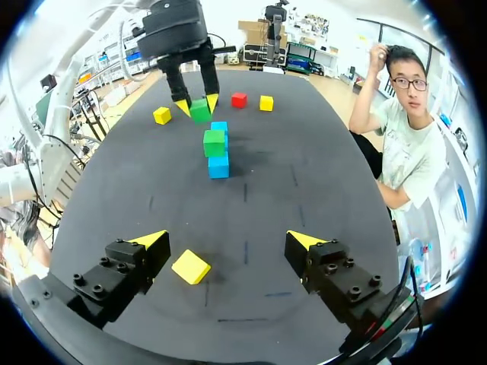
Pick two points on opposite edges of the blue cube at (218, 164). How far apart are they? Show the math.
Physical size ≈ 2.9 cm
Opposite edges: (209, 165), (228, 164)
Size in the image = √((228 − 209)² + (165 − 164)²) = 19 px
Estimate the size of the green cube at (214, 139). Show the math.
Physical size ≈ 3.9 cm
Opposite edges: (214, 130), (214, 157)
Size in the image = 157 − 130 = 27 px
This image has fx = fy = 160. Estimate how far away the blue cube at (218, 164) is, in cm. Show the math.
Distance from the camera = focal length × physical size ÷ size in the image = 160 × 2.9 ÷ 19 = 24.4 cm
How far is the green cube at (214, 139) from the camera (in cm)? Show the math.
Distance from the camera = focal length × physical size ÷ size in the image = 160 × 3.9 ÷ 27 = 23.1 cm
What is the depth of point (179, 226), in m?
0.205
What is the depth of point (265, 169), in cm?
26.5
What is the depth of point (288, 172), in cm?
26.2
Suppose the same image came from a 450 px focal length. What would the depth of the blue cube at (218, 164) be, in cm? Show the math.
Distance from the camera = focal length × physical size ÷ size in the image = 450 × 2.9 ÷ 19 = 68.7 cm
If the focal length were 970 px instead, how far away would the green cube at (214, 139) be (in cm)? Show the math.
Distance from the camera = focal length × physical size ÷ size in the image = 970 × 3.9 ÷ 27 = 140.1 cm
